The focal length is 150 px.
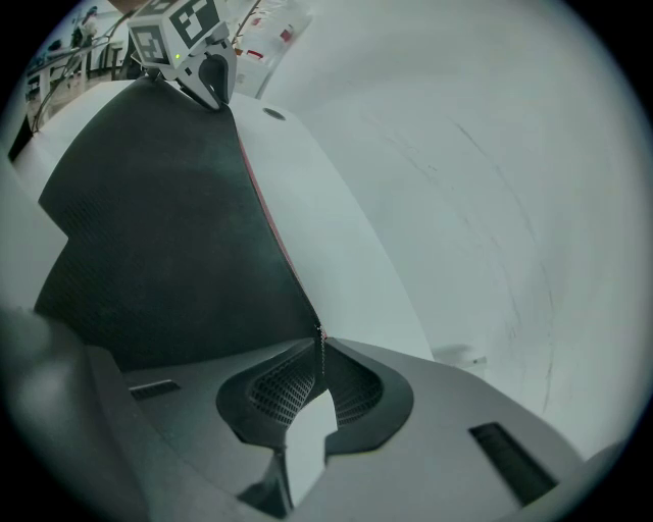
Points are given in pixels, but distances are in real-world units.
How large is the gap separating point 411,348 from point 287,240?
25.8cm

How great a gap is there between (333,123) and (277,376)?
679 mm

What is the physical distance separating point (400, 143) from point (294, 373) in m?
0.526

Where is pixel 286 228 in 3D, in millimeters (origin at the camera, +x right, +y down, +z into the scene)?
(-43, -35, 169)

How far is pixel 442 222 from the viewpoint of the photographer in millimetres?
332

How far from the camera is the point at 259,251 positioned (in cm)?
12.6

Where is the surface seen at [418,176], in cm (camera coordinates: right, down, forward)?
(24.8, -22.0, 34.0)

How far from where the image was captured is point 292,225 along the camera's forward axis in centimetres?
17.7

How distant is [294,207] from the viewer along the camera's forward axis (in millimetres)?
194

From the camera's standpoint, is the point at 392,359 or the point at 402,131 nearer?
the point at 392,359

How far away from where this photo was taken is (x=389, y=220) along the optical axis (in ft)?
1.385

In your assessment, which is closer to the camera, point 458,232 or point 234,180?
point 234,180

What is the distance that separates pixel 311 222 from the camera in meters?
0.201

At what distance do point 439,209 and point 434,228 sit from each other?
0.170 feet

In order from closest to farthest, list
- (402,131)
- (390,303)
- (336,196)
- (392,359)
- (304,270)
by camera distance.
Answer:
(392,359), (304,270), (390,303), (336,196), (402,131)

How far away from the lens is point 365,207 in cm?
45.8

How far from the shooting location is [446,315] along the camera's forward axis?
36.2cm
